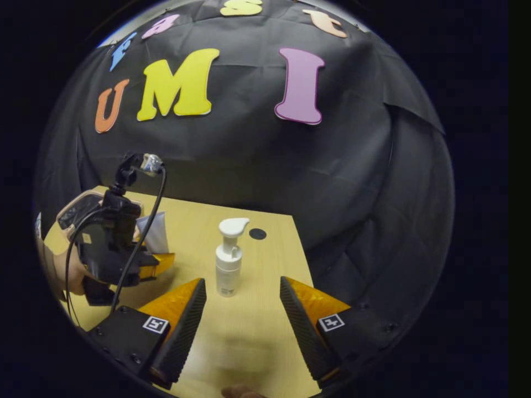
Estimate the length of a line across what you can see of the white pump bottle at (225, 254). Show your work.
Real span: about 4.4 cm
Edges: (216, 253), (242, 258)
Span in pixels = sqrt((242 - 216)^2 + (258 - 253)^2) = 26 px
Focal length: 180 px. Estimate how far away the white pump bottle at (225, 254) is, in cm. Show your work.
Depth = focal length * real span / span in pixels = 180 * 4.4 / 26 = 30.5 cm
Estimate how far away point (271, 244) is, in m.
0.556
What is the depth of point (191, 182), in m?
0.705
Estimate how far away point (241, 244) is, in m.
0.543
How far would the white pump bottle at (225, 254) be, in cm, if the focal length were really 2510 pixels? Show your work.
Depth = focal length * real span / span in pixels = 2510 * 4.4 / 26 = 424.8 cm
